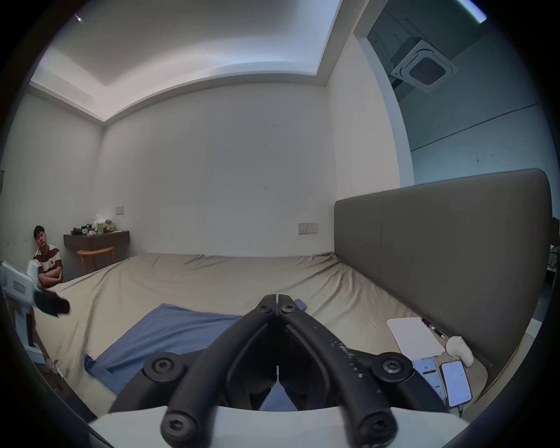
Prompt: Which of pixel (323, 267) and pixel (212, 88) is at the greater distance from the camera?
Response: pixel (212, 88)

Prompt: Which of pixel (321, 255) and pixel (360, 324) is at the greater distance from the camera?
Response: pixel (321, 255)

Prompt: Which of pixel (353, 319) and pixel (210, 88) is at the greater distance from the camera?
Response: pixel (210, 88)

